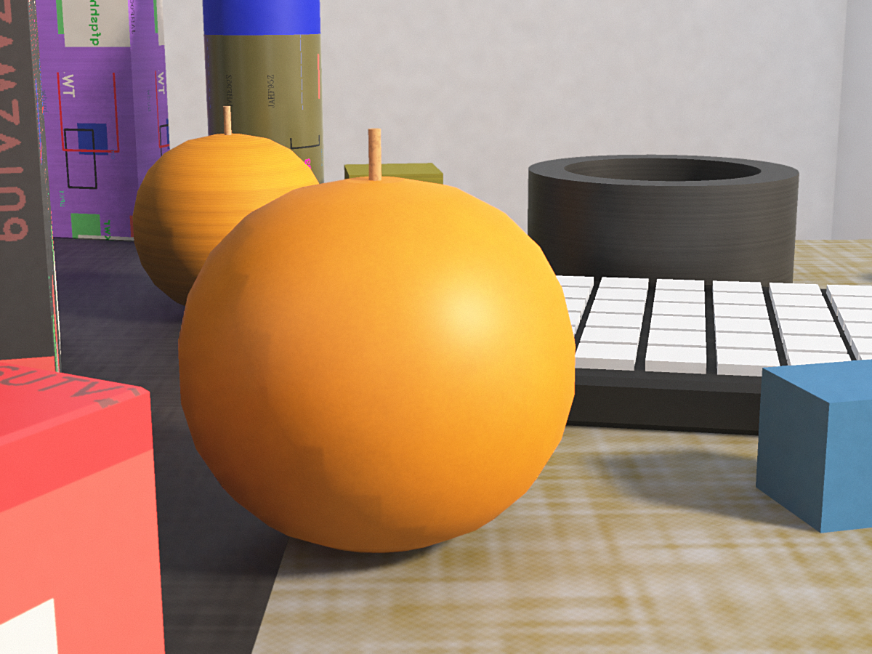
Operator: What is the distance between the camera and the point at column 279, row 534?
Robot: 0.281 meters
Operator: Which one is closer up, the point at column 132, row 121 or the point at column 230, row 596?
Robot: The point at column 230, row 596
Operator: the point at column 130, row 402 further from lens than the point at column 646, row 138
Robot: No
Operator: Does the gap between the lens and the point at column 277, row 93 exceed 0.8 meters?
Robot: No
Operator: Find the distance between the point at column 796, row 384 and the camera.
Robot: 0.288 meters
